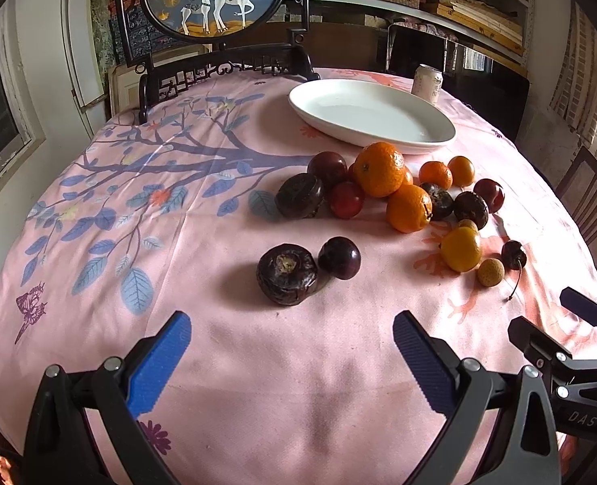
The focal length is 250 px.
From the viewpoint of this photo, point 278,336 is 0.145 m away.
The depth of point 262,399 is 0.120 m.
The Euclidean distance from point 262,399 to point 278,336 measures 0.041 m.
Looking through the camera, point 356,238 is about 0.197 m away.
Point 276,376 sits 0.129 m from the camera.
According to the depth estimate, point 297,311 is 0.156 m from the camera.
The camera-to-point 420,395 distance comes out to 0.117 m.
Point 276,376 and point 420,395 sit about 0.090 m from each other.
